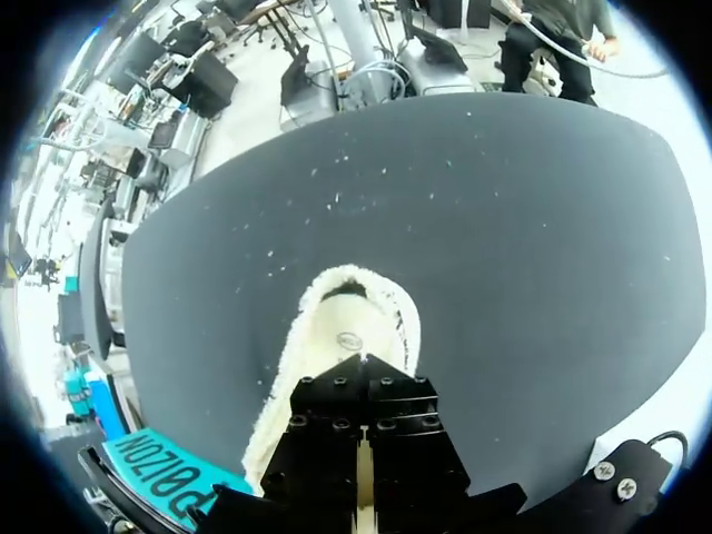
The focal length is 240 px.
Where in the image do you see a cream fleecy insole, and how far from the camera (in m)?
[356,323], 0.119 m

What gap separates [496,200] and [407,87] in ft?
3.035

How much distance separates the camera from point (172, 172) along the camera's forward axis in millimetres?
1310

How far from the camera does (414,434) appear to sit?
0.204 feet

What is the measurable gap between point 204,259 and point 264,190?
4.22 inches

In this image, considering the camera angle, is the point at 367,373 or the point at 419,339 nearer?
the point at 367,373

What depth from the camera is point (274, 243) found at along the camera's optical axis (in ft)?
0.650

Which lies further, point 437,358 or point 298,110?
point 298,110

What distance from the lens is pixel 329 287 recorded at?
0.128 metres

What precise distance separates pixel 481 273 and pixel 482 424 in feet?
0.400

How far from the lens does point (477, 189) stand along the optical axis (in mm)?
159

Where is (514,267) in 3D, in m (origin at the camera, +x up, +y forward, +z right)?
(0.004, 0.148, 0.112)

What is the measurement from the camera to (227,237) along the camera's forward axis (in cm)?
21.6

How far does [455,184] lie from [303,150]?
144 millimetres

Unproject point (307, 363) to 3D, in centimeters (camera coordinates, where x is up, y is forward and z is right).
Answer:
(-5.0, 12.3, -3.1)

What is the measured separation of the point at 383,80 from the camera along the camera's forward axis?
71.8 centimetres

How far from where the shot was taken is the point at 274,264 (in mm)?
196
